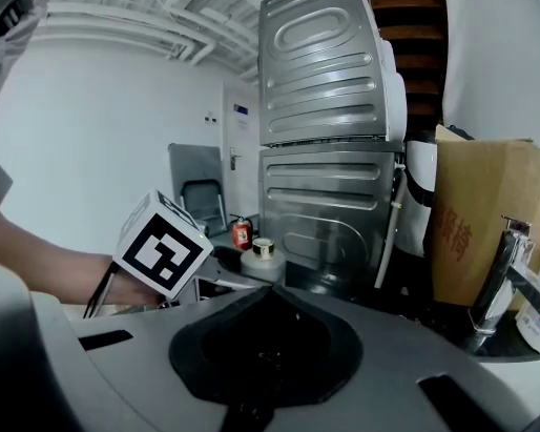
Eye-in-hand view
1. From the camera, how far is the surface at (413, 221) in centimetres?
80.9
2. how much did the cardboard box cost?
i can't tell its price from the photo.
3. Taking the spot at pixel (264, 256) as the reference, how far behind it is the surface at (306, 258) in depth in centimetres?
41.1
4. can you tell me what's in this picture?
it's a wide-angle view of a room with stacked silver metal appliances or cabinets, a cardboard box, a faucet, a red fire extinguisher and someone's arm by a cube with a black and white marker.
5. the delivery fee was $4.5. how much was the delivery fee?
the delivery fee was $4.5.
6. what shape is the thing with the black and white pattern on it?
it's shaped like a cube.
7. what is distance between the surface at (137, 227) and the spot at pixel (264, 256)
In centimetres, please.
15.2
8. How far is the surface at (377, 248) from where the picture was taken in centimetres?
45.1
